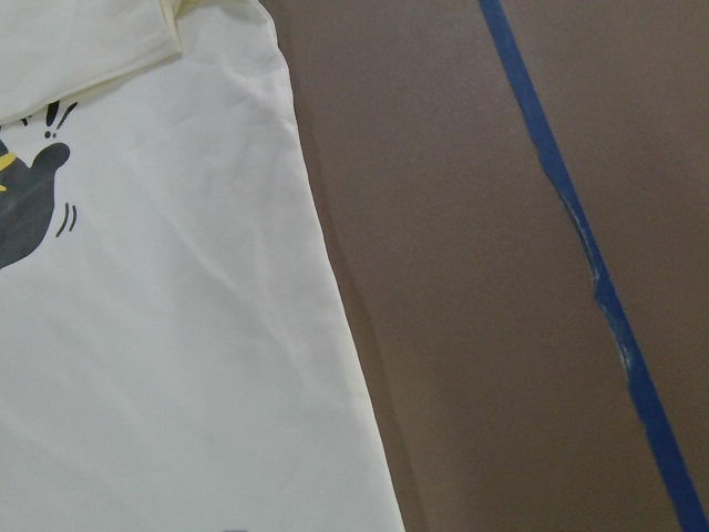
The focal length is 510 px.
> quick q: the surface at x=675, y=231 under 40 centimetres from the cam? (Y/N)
Y
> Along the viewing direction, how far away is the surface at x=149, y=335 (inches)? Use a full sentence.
The distance between the lens and the surface at x=149, y=335 is 11.0 inches.
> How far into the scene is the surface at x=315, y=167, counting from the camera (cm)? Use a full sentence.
The z-distance from the camera to the surface at x=315, y=167 is 27.5 centimetres.
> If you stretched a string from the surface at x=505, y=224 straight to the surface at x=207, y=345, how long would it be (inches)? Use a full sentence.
The distance of the surface at x=505, y=224 from the surface at x=207, y=345 is about 6.4 inches.
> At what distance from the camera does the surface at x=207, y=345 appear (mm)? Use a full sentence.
The distance from the camera to the surface at x=207, y=345 is 268 millimetres.
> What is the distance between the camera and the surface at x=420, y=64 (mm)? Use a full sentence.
The depth of the surface at x=420, y=64 is 272 millimetres.
